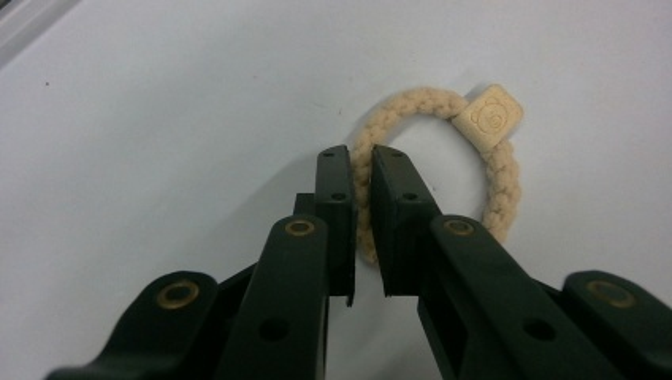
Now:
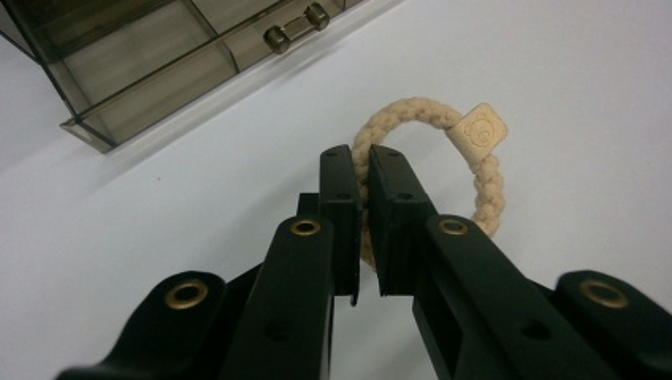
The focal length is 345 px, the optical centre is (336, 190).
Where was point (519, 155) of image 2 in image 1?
[593, 13]
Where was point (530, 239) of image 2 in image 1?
[596, 144]
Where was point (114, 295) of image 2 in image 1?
[24, 253]
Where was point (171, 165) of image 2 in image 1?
[64, 62]
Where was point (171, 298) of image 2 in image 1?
on the gripper
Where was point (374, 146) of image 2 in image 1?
on the gripper
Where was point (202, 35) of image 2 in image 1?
out of view
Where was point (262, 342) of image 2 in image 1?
on the gripper
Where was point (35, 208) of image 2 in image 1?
out of view
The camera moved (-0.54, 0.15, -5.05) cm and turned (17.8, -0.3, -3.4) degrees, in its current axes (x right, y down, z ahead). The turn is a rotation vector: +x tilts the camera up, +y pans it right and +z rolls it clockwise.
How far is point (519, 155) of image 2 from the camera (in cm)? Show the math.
Same point in image 1: (593, 13)
Lens distortion: small
With the camera's turn undone = (593, 13) rotated by (-17.8, 0.3, 3.4) degrees = (578, 146)
Parallax in x = 578 − 519 = 59 px
Pixels from centre = 578 − 336 = 242 px
Depth = (focal length × move right − pixels from centre × move ahead) / parallax = (345 × (-0.54) − 242 × (-5.05)) / 59 = (-186.3 − (-1222.1)) / 59 = 1035.8 / 59 = 17.6 cm
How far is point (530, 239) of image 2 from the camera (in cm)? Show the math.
Same point in image 1: (596, 144)
Lens distortion: small
With the camera's turn undone = (596, 144) rotated by (-17.8, 0.3, 3.4) degrees = (602, 268)
Parallax in x = 602 − 530 = 72 px
Pixels from centre = 602 − 336 = 266 px
Depth = (focal length × move right − pixels from centre × move ahead) / parallax = (345 × (-0.54) − 266 × (-5.05)) / 72 = (-186.3 − (-1343.3)) / 72 = 1157 / 72 = 16.1 cm
